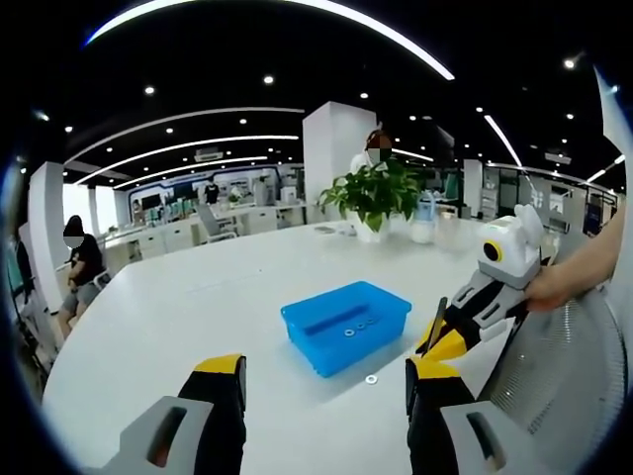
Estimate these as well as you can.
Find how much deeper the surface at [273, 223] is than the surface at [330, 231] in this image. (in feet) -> 5.7 feet
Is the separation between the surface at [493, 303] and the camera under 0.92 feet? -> Yes
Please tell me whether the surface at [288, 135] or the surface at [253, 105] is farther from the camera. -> The surface at [288, 135]
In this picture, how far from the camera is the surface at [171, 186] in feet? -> 13.3 feet
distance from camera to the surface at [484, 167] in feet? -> 13.5 feet
